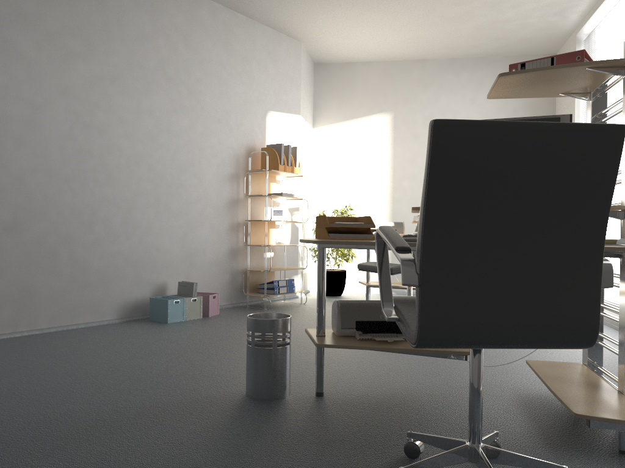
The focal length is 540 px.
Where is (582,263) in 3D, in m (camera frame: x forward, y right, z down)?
(1.42, 0.71, 0.08)

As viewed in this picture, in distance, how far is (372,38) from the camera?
6172 mm

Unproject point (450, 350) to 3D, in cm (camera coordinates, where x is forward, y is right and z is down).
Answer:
(226, 58, 49)

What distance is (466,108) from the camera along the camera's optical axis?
6.77 m

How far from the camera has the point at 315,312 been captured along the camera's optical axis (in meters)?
5.15

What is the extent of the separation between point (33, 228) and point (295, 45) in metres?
3.66

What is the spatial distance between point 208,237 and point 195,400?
9.62 ft

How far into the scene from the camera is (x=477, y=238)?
1395mm

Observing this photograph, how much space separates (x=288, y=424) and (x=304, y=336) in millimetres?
1816

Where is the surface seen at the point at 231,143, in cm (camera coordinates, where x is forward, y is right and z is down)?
(546, -82, -91)

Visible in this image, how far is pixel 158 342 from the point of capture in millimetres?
3665

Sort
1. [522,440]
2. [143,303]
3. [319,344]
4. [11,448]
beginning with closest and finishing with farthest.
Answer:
[11,448] → [522,440] → [319,344] → [143,303]

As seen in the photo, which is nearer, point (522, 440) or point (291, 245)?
point (522, 440)

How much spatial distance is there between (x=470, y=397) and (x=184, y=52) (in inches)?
169

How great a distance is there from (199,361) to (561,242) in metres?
2.29

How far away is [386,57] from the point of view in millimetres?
6823

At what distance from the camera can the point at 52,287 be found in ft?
13.2

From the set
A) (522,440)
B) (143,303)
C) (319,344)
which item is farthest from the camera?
(143,303)

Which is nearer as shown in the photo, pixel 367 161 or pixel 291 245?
pixel 291 245

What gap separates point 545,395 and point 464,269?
1.55 m

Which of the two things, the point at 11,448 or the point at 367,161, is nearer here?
the point at 11,448

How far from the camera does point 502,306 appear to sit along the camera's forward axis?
1.42 m

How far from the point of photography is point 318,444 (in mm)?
1945
